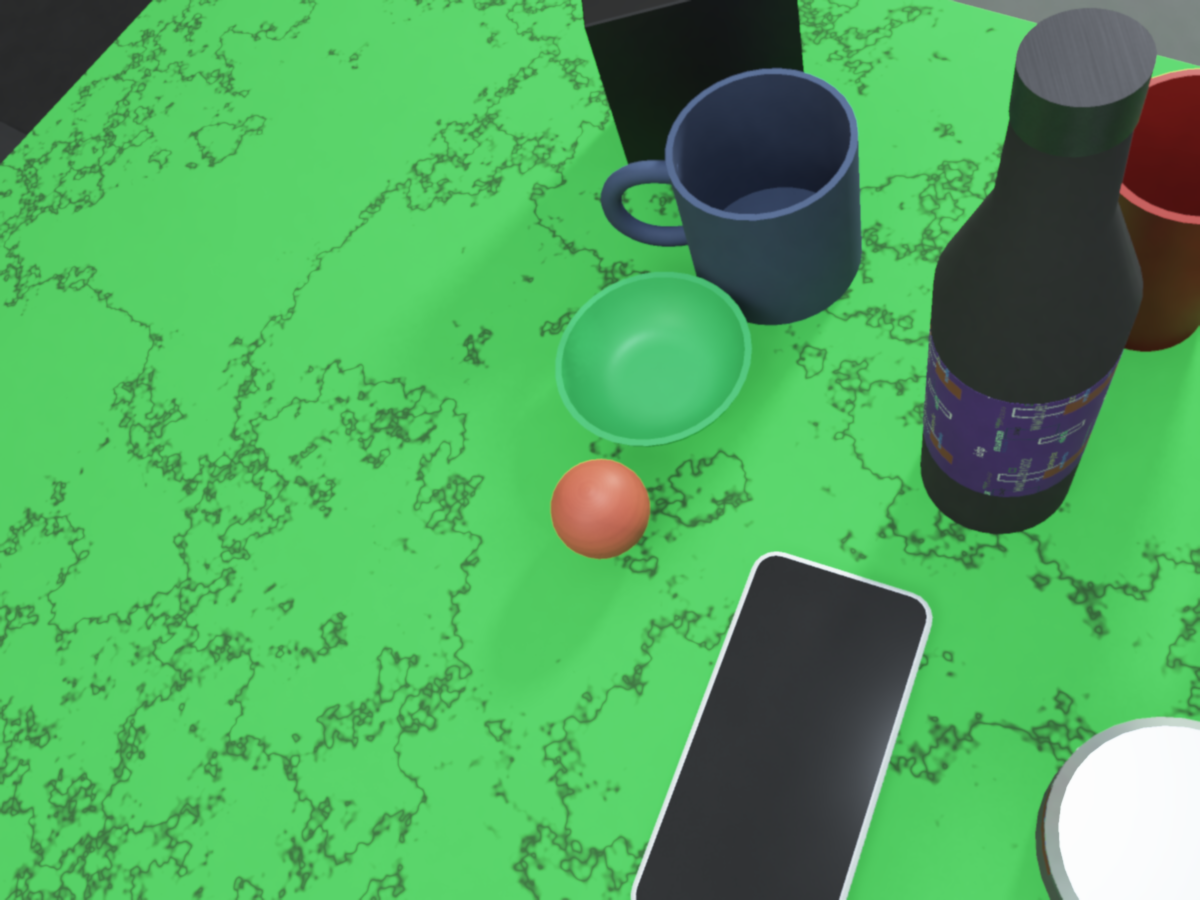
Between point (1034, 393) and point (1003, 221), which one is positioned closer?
point (1003, 221)

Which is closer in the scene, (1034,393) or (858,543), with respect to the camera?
(1034,393)

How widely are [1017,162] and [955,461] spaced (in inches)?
5.88

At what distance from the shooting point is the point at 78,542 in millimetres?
544

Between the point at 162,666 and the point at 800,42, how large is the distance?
0.416 meters

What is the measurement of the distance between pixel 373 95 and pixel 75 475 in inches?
10.79

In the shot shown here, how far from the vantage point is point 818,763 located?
0.406m

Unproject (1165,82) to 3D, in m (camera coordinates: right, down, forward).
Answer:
(0.206, -0.134, 0.389)

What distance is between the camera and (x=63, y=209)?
2.148ft

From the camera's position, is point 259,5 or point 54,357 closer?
point 54,357

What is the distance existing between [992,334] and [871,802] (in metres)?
0.185

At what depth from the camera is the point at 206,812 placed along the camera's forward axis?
46.5 centimetres

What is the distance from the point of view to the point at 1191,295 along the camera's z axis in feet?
1.334

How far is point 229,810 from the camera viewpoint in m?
0.463

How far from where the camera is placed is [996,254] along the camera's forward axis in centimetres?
29.8

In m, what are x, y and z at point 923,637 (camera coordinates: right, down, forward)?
(0.126, 0.073, 0.417)

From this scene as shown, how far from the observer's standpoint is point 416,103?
622 mm

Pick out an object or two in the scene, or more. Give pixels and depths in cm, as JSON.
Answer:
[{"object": "bottle", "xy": [1038, 281], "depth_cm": 29.4}, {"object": "mug", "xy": [759, 170], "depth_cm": 51.9}]
